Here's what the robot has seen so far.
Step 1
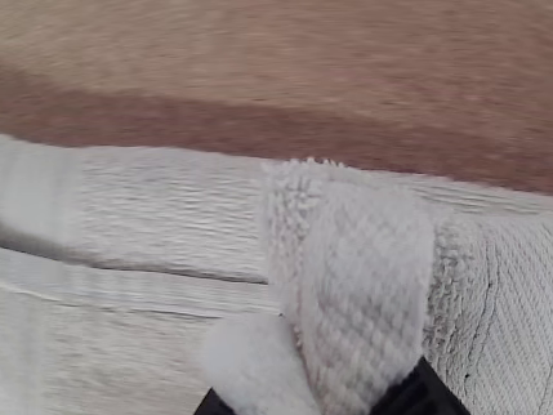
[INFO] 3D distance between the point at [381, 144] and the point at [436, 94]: 0.021 m.
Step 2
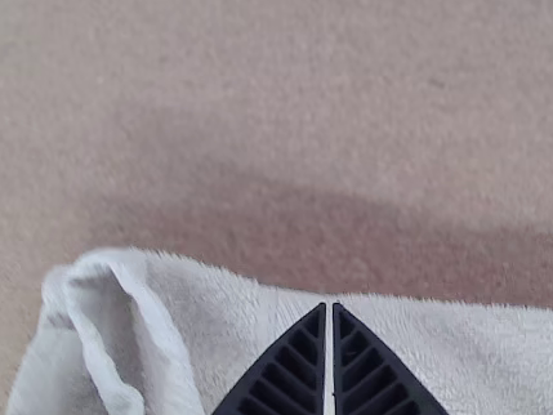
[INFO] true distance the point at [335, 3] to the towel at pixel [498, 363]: 0.147 m.
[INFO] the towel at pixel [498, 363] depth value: 0.223 m.
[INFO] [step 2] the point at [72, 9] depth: 0.275 m.
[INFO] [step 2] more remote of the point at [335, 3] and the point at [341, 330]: The point at [335, 3].
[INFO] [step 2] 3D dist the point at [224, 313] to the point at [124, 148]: 0.075 m.
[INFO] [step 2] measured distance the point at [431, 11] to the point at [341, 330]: 0.164 m.
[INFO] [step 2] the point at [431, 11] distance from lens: 0.262 m.
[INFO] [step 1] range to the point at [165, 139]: 0.199 m.
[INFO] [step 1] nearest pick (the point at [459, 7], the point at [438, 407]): The point at [438, 407].
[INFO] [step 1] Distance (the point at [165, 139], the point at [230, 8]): 0.043 m.
